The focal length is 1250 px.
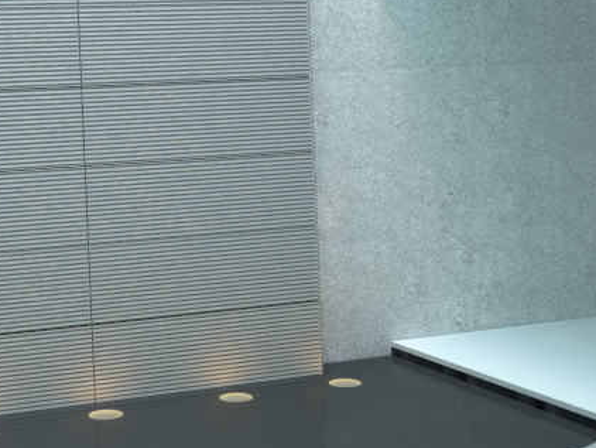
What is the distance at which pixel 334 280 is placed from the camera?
18.2ft

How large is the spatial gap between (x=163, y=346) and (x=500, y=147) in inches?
74.2

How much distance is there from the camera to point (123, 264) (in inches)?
194

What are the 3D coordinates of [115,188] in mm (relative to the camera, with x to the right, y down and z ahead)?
(-715, -136, 4876)

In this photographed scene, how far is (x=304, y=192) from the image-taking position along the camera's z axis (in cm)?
524

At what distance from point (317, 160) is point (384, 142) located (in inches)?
13.4

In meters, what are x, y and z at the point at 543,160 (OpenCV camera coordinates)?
(1.12, -0.30, 5.98)

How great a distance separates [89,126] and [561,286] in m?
2.47

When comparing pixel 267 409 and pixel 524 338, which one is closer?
pixel 267 409

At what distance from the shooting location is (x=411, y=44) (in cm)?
562

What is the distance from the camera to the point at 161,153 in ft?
16.2

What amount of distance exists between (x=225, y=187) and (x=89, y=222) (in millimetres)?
591

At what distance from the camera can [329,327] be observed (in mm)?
5567

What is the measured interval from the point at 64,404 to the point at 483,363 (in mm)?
1692

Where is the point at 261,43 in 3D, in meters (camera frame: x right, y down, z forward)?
(-0.14, -0.74, 5.09)

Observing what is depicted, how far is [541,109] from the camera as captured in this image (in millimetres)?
5955

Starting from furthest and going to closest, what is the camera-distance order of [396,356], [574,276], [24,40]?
[574,276] > [396,356] > [24,40]

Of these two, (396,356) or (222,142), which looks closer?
(222,142)

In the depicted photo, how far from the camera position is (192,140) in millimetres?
4998

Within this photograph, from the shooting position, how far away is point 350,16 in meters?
5.48

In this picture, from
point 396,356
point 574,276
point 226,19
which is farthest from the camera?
point 574,276

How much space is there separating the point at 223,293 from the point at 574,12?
2.21 m
